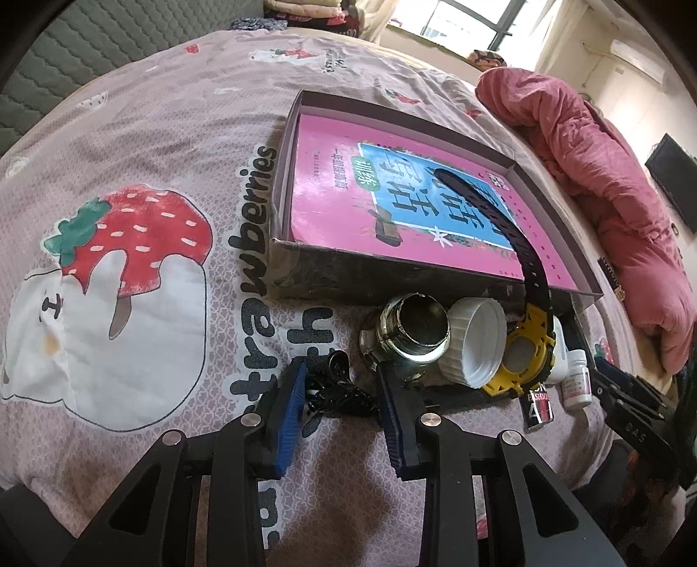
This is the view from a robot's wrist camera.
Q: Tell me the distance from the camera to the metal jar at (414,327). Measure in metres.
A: ~0.113 m
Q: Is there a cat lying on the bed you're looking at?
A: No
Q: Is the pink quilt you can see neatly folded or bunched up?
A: Bunched up
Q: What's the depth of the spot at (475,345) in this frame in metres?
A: ~0.133 m
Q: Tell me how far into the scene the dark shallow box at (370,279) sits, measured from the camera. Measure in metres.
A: ~0.124 m
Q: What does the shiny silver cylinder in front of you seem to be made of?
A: Metal
